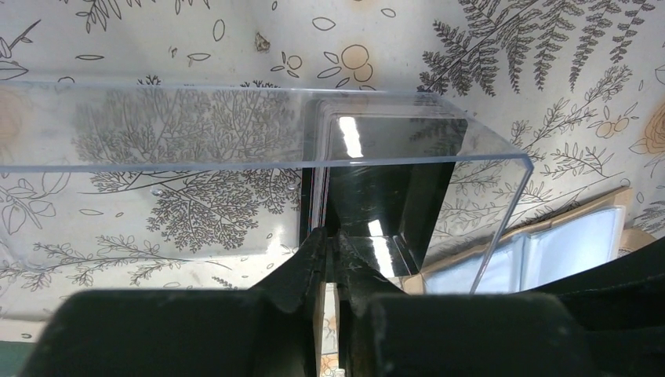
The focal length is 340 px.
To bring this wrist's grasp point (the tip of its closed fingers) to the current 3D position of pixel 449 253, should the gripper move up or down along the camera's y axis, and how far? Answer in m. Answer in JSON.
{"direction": "down", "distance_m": 0.021}

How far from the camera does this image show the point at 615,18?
0.15 m

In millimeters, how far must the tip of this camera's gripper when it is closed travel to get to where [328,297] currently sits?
84

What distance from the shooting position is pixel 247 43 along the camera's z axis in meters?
0.12

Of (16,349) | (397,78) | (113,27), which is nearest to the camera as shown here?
(113,27)

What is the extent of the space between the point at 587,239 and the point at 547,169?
0.07m

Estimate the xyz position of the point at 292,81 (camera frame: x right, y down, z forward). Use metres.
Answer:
(-0.017, -0.045, 0.136)

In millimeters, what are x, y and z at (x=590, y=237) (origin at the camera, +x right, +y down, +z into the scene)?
(167, 30, 217)

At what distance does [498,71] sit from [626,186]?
0.14 m

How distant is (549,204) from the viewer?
20.9cm

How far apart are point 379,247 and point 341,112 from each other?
0.08 m

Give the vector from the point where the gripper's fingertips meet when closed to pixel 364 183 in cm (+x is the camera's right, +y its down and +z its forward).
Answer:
(1.6, -2.3, 0.4)

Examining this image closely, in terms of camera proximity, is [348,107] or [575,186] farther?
[575,186]

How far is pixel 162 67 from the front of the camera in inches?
4.88

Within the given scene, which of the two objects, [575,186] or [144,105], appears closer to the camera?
[144,105]

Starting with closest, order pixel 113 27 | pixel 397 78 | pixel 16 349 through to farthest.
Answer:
pixel 113 27 < pixel 397 78 < pixel 16 349

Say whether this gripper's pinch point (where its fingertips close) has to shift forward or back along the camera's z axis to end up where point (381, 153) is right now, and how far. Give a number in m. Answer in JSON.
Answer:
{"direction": "back", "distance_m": 0.049}

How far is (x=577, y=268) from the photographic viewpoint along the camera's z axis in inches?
9.12

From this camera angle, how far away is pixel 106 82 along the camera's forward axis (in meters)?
0.12

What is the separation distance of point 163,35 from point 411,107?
96mm

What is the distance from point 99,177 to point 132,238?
0.04 m

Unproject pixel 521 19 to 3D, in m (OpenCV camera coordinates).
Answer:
(0.079, -0.072, 0.140)

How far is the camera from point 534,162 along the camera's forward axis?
0.19m

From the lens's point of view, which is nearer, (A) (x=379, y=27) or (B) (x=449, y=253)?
(A) (x=379, y=27)

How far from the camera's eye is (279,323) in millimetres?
44

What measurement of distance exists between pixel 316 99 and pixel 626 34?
0.15m

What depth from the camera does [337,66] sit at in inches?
5.37
